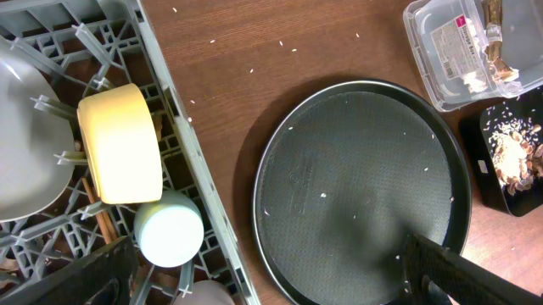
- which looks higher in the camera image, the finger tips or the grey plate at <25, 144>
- The grey plate at <25, 144> is higher in the camera image.
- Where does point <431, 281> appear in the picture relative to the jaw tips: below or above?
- In the picture, point <431, 281> is below the jaw tips.
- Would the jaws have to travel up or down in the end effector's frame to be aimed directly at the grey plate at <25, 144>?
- Move down.
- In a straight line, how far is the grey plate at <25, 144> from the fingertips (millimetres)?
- Close to 333 millimetres.
